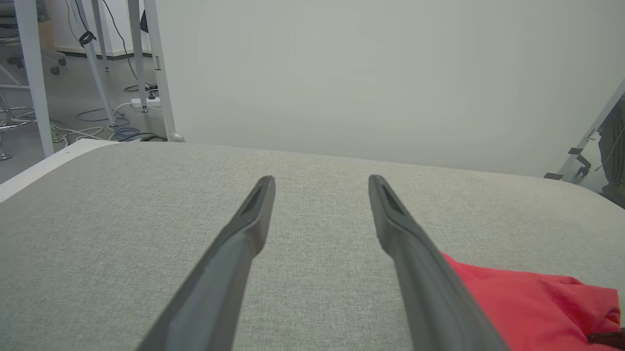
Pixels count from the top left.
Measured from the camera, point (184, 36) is 0.565 metres away.
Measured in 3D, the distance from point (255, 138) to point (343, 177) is 0.396 metres.
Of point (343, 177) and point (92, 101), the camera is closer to point (343, 177).
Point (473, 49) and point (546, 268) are 0.493 metres apart.
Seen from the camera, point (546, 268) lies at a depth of 0.270 metres.
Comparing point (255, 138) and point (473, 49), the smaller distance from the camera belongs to point (473, 49).
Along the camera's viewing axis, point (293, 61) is 0.583 metres out.
